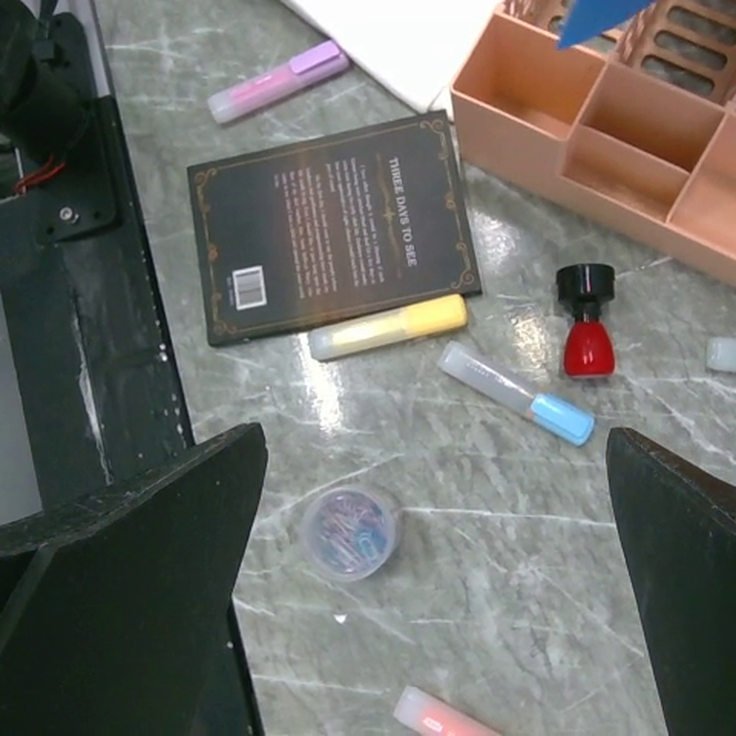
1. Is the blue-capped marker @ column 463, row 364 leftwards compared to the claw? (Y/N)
N
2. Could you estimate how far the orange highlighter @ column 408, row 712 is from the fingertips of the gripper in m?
0.330m
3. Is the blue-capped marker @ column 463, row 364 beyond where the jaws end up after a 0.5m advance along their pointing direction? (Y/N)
N
